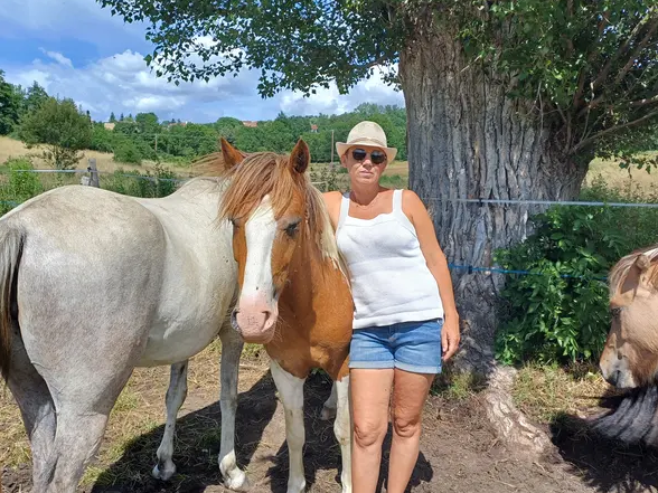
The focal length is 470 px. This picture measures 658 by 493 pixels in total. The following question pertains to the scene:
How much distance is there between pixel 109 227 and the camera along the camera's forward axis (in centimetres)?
201

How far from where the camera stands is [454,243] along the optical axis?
419 cm

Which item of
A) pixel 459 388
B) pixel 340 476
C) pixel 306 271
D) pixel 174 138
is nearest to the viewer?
pixel 306 271

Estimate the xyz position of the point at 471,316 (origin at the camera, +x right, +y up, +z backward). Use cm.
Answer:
(124, -62, -409)

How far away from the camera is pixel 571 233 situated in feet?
12.1

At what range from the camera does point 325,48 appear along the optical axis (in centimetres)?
511

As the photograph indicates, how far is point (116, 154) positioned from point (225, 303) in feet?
66.2

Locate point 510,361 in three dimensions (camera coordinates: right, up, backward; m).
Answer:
(1.49, -0.95, -3.82)

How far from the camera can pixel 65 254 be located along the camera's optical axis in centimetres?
185

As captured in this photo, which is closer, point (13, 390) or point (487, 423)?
point (13, 390)

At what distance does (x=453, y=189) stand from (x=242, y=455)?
2784mm

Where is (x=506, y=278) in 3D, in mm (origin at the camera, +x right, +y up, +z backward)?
(1516, -281, -4028)

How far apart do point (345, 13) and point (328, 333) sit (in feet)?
12.3

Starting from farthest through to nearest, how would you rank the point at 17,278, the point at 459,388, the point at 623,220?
the point at 623,220, the point at 459,388, the point at 17,278

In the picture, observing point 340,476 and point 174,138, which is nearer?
point 340,476

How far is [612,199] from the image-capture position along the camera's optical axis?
7980 mm

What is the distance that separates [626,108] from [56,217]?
161 inches

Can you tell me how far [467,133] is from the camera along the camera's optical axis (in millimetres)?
4071

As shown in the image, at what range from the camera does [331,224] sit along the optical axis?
2.41 m

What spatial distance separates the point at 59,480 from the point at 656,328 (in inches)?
122

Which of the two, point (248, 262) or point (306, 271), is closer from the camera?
point (248, 262)

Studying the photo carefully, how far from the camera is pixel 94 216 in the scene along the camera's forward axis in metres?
2.01

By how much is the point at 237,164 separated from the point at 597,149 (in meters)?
3.82
